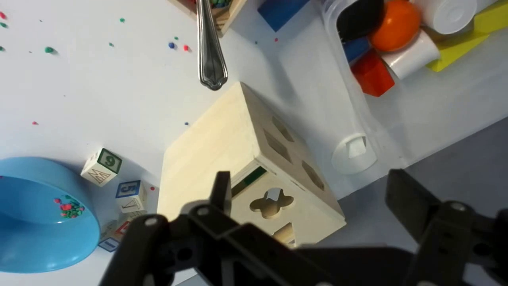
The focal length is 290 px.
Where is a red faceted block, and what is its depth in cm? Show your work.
Location: (373, 75)
Endpoints: (361, 56), (383, 93)
Size in pixels = sqrt((383 - 361)^2 + (93 - 56)^2) = 43 px
True size ≈ 5.0 cm
Distance from the camera = focal length * true size / size in pixels = 290 * 5.0 / 43 = 33.7 cm
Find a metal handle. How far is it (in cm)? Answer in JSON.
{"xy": [212, 59], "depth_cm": 24.3}
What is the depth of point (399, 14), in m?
0.283
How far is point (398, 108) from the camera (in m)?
0.409
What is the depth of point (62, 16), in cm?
27.3
